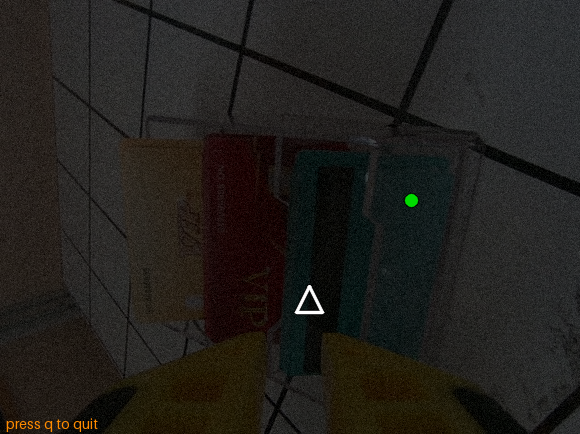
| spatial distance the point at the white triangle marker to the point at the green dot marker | 51 mm |
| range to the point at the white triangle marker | 133 mm |
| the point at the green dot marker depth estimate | 120 mm |
